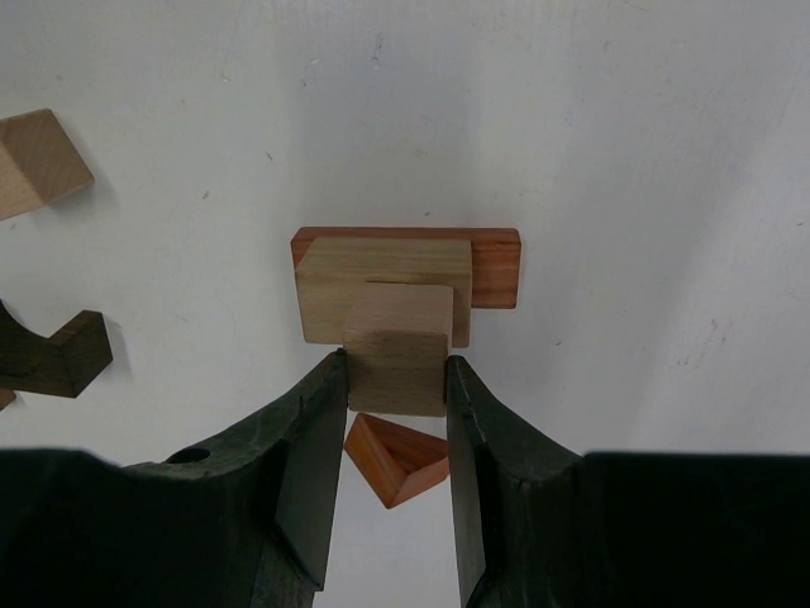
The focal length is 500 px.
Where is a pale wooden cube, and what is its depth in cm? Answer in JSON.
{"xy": [398, 329], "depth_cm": 13.6}
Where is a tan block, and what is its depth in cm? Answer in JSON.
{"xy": [43, 170], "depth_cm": 18.0}
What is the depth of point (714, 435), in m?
0.246
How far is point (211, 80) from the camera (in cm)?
17.9
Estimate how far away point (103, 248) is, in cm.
21.8
